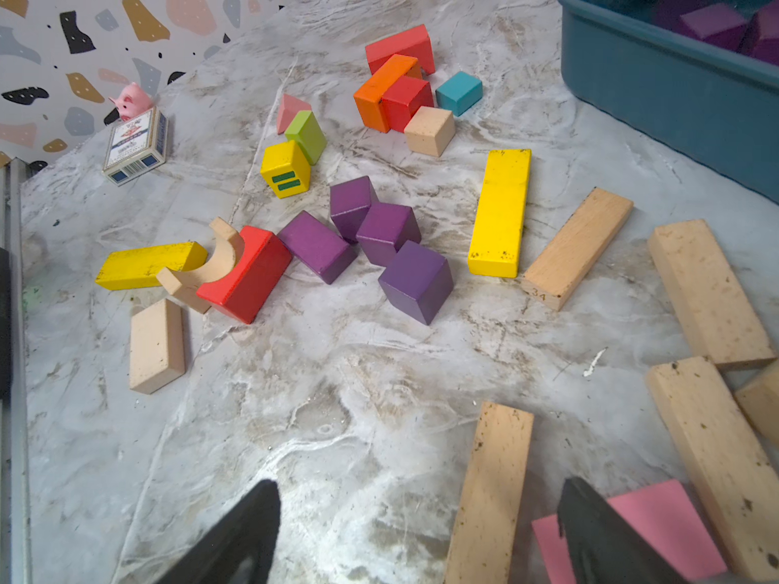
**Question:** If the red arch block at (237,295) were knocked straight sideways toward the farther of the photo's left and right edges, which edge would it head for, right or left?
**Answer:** Right.

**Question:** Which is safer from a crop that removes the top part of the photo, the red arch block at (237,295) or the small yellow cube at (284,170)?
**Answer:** The red arch block.

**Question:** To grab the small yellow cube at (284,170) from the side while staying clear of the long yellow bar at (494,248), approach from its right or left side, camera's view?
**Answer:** Left.

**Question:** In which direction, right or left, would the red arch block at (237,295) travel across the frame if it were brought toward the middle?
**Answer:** Right.

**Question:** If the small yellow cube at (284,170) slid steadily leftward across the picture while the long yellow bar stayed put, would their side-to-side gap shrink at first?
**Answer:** No.

